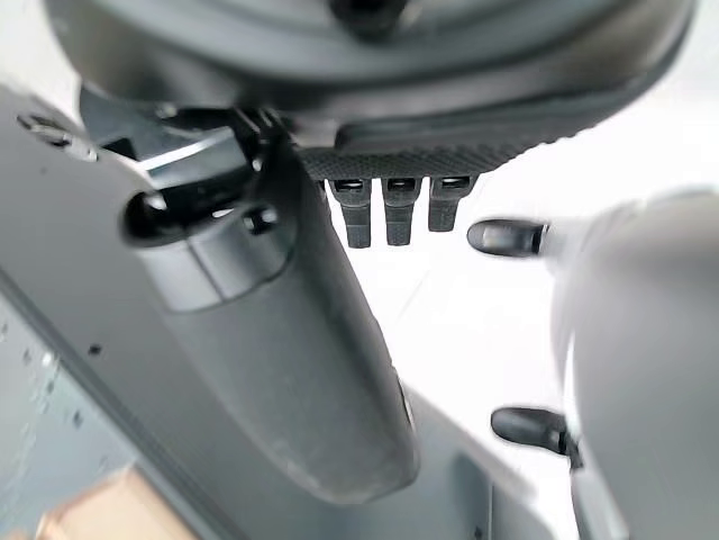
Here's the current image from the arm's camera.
Query: Which one is deeper in the image, pixel x=366, y=385 or pixel x=579, y=84?
Result: pixel x=366, y=385
Query: distance from camera to pixel x=322, y=165 (cm)?
Result: 9.1
Query: depth from camera for pixel x=252, y=424
Give it in cm.
Result: 7.3
